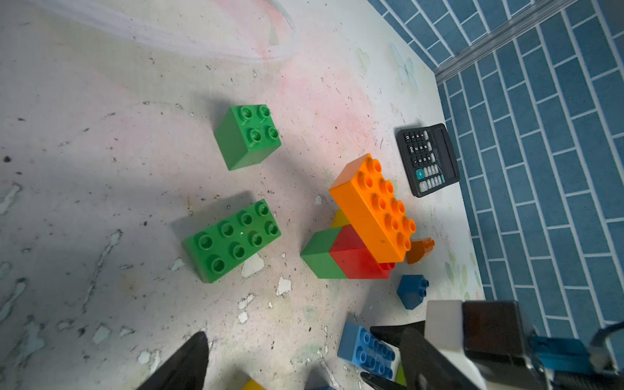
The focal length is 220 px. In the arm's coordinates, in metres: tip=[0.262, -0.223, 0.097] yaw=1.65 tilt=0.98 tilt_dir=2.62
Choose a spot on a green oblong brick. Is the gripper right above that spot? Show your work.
Green oblong brick: at (233, 240)
Spot straight below the gripper: (227, 311)
Offset right in the image: about -0.008 m (measured in the arm's xy plane; from this camera angle, the point appears right of the landing spot)
Offset up in the image: about 0.045 m
Image right, in the arm's axes = (cos(yaw), sin(yaw)) = (cos(1.65), sin(1.65)) = (-0.079, 0.997)
Image up, in the arm's axes = (-sin(yaw), cos(yaw)) = (-0.997, -0.079)
Move = offset right * image right + offset up * image up = -0.008 * (-0.079, 0.997) + 0.045 * (-0.997, -0.079) = (-0.044, -0.012) m
New position = tip + move = (0.262, -0.223) + (-0.044, -0.012) = (0.218, -0.235) m
Distance to move = sqrt((-0.044)^2 + (-0.012)^2) = 0.046 m
Lined up (within 0.02 m)? 0.046 >= 0.02, so no
